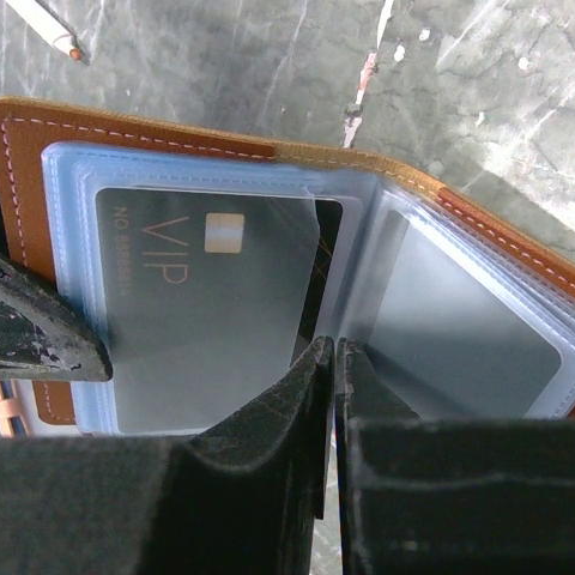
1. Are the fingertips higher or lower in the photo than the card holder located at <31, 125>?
Lower.
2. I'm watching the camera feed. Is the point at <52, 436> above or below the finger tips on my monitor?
Below.
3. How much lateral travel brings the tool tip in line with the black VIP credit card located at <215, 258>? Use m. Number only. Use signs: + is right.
-0.029
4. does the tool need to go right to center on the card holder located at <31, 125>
No.
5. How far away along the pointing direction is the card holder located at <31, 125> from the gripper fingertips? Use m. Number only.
0.009
